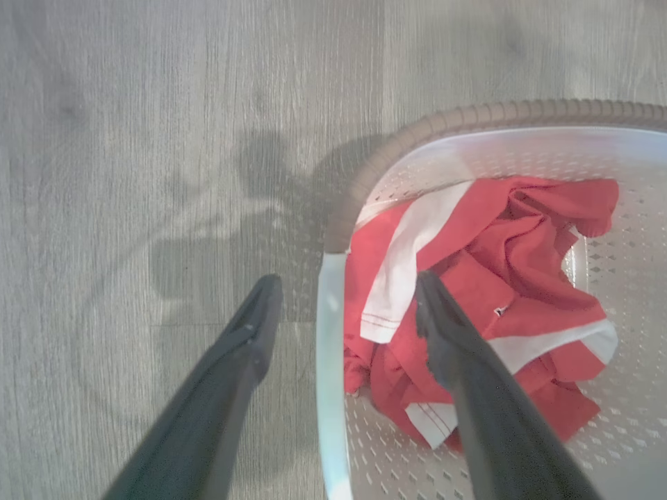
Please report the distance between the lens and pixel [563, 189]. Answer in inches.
~10in

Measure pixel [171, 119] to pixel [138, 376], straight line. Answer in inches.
~8in

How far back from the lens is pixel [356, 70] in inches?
~11in

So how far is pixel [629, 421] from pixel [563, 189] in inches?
~7in

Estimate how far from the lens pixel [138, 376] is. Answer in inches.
~11in

